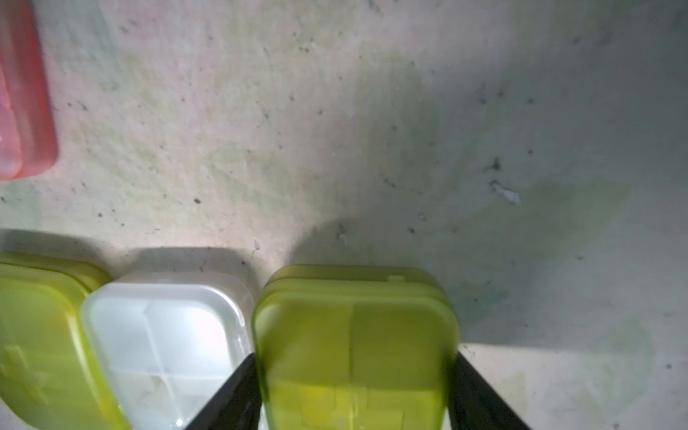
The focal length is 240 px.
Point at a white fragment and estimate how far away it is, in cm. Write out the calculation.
Position in the image: (512, 196)
Edge pixels: (490, 185), (521, 202)
Size in the image = √((521 - 490)² + (202 - 185)²) = 35 px
Actual size ≈ 1.2 cm
Distance from the camera = focal length · actual size / size in the image = 240 · 1.2 / 35 = 8.2 cm
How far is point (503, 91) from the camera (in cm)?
7.4
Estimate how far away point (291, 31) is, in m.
0.076
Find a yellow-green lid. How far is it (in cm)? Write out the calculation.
Position in the image: (378, 363)
Edge pixels: (256, 347), (455, 347)
Size in the image = 455 - 256 = 199 px
Actual size ≈ 6.8 cm
Distance from the camera = focal length · actual size / size in the image = 240 · 6.8 / 199 = 8.2 cm
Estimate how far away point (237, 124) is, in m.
0.088
